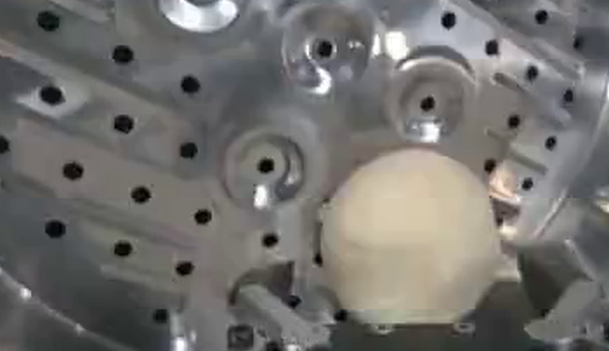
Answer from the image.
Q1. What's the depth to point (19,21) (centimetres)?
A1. about 19.3 cm

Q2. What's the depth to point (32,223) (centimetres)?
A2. about 21.5 cm

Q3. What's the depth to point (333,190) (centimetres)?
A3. about 23.8 cm

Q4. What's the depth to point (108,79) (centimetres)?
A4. about 20.6 cm

